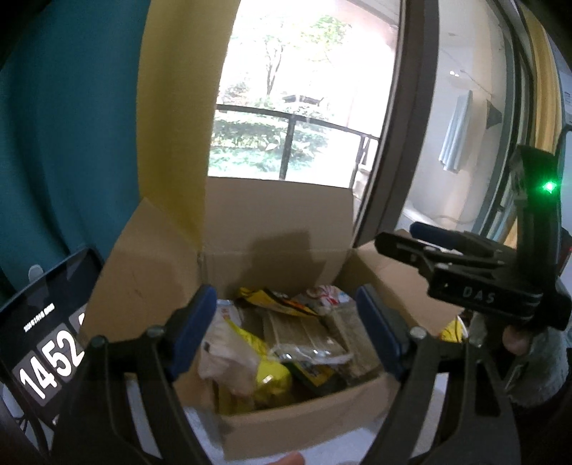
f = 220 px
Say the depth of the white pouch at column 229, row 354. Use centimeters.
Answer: 15.6 cm
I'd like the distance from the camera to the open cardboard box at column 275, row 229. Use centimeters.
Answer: 33.8 cm
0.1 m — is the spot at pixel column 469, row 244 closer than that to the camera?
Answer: No
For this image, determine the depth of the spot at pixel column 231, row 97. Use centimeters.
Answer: 140.8 cm
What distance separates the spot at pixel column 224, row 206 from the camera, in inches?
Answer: 12.1 in
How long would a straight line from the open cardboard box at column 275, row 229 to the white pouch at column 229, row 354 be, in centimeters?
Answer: 21.3 cm
